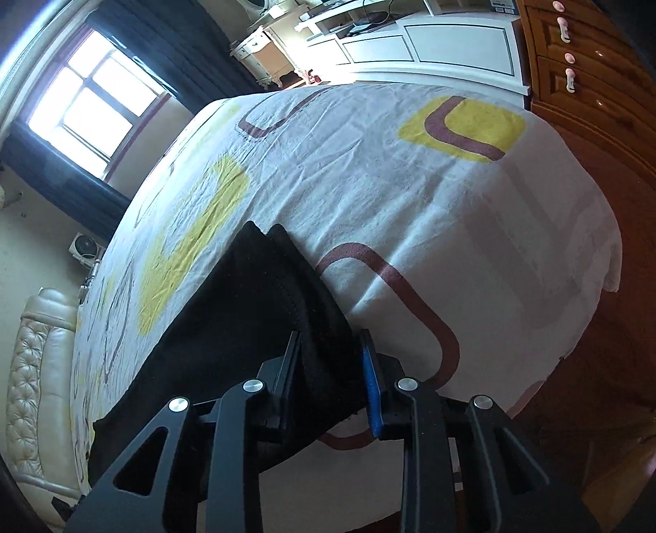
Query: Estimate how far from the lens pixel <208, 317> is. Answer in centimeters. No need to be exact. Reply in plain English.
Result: Somewhere near 17 centimetres.
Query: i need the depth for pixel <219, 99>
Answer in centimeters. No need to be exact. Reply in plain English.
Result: It's roughly 202 centimetres from the lens.
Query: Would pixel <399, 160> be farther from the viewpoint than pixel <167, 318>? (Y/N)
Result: N.
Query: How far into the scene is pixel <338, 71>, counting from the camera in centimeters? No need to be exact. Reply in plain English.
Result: Depth: 122 centimetres.
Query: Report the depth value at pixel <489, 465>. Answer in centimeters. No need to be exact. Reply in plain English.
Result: Approximately 4 centimetres.
